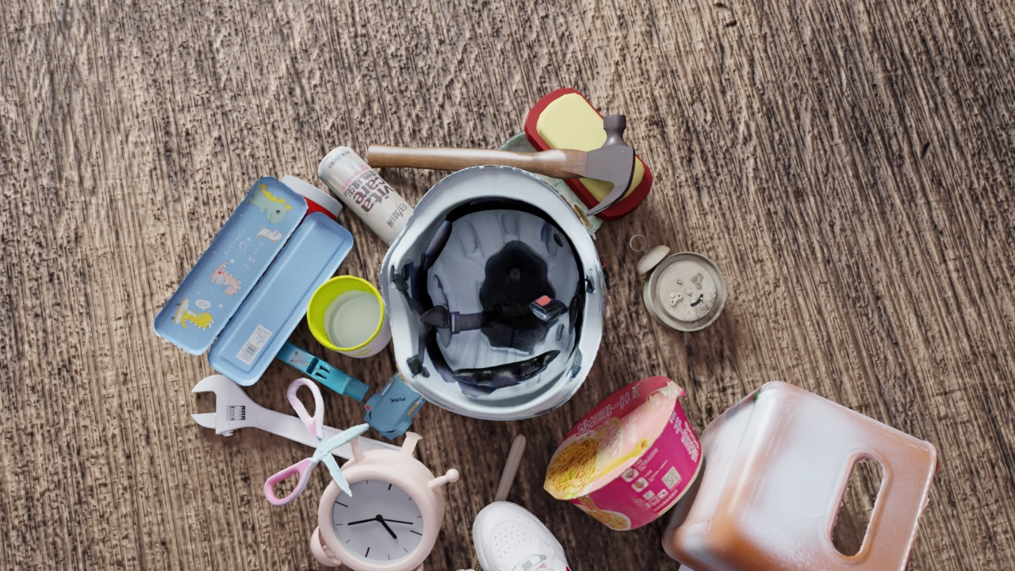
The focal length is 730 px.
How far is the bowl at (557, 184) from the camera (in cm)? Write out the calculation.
Opposite edges: (507, 138), (601, 226)
Physical size ≈ 15.8 cm
Size in the image = √((601 - 507)² + (226 - 138)²) = 129 px
Distance from the camera = focal length · physical size / size in the image = 730 · 15.8 / 129 = 89.4 cm
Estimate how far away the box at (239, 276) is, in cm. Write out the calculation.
Opposite edges: (292, 189), (175, 346)
Physical size ≈ 21.4 cm
Size in the image = √((292 - 175)² + (346 - 189)²) = 196 px
Distance from the camera = focal length · physical size / size in the image = 730 · 21.4 / 196 = 79.7 cm
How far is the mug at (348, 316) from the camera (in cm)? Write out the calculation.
Opposite edges: (306, 317), (387, 317)
Physical size ≈ 9.3 cm
Size in the image = 387 - 306 = 81 px
Distance from the camera = focal length · physical size / size in the image = 730 · 9.3 / 81 = 83.8 cm
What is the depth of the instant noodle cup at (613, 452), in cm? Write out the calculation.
Opposite edges: (556, 499), (673, 381)
Physical size ≈ 18.0 cm
Size in the image = √((673 - 556)² + (499 - 381)²) = 166 px
Distance from the camera = focal length · physical size / size in the image = 730 · 18.0 / 166 = 79.2 cm
